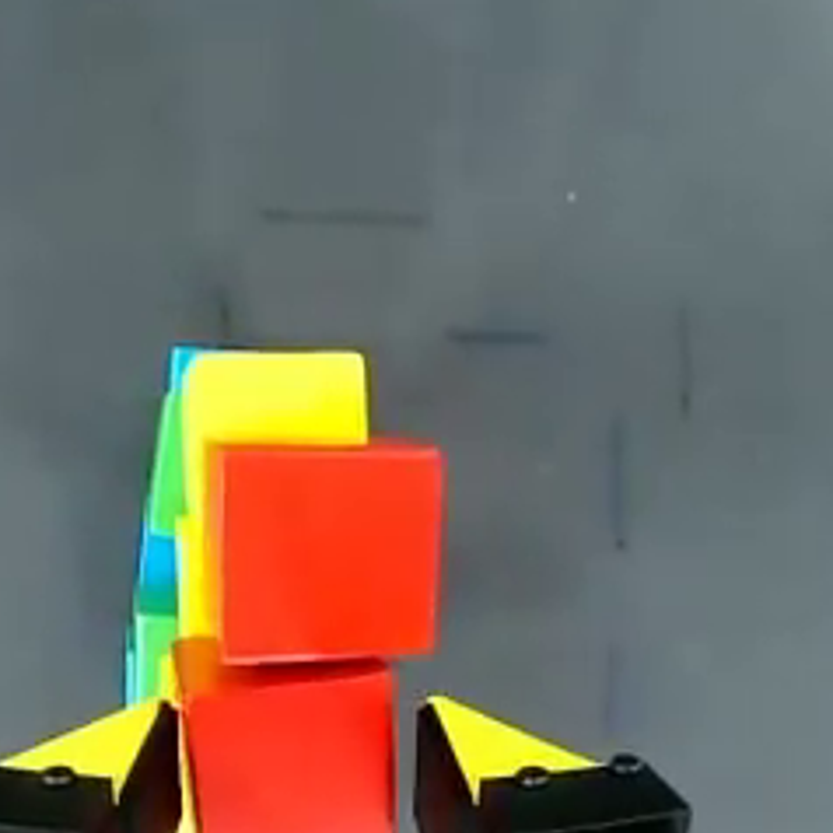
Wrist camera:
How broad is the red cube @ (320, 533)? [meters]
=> 0.030
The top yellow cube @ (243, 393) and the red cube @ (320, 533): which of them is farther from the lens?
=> top yellow cube
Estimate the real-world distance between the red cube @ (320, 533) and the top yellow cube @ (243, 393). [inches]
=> 1.4
